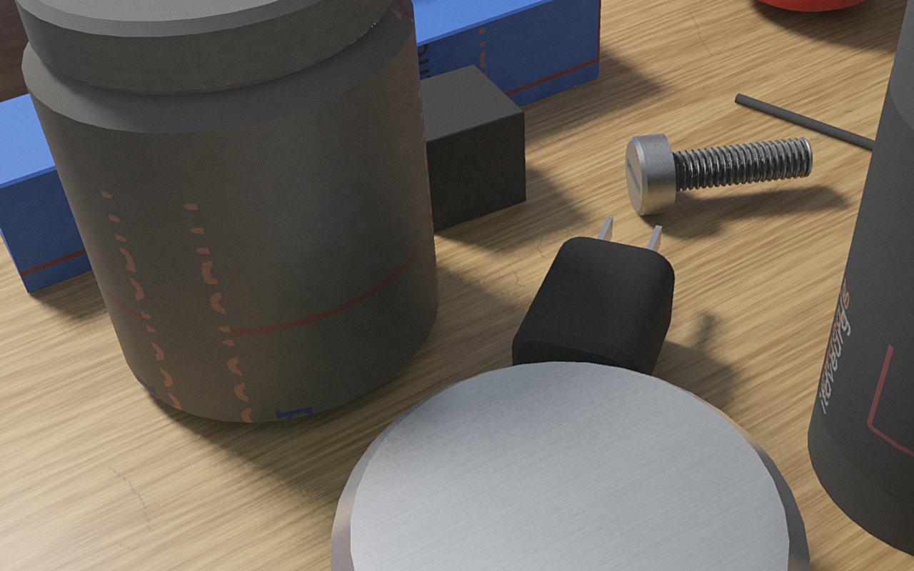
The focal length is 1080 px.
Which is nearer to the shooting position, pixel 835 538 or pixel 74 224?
pixel 835 538

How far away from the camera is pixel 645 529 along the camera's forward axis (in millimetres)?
188

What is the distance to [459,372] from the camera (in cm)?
26.9

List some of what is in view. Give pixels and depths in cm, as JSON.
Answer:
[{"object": "block", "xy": [471, 147], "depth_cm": 30.0}, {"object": "charger", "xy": [600, 305], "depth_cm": 24.2}]

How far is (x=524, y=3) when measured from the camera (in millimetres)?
342

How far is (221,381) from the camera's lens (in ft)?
0.800

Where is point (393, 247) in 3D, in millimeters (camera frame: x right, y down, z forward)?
(-14, -9, 241)

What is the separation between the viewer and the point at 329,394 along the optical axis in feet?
0.824

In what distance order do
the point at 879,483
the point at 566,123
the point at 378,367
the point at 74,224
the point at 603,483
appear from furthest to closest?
1. the point at 566,123
2. the point at 74,224
3. the point at 378,367
4. the point at 879,483
5. the point at 603,483

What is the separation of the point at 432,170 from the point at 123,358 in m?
0.097

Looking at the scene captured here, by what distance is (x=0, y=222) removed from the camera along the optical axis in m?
0.285

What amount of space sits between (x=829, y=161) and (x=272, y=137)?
0.194 metres

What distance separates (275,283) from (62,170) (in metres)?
0.050

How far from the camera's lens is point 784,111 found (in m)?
0.345

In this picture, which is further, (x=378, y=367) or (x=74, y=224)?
(x=74, y=224)

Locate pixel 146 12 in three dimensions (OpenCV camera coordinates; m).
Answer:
(-0.056, -0.049, 0.194)

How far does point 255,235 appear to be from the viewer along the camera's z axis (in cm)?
21.7

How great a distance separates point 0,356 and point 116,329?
4.7 centimetres
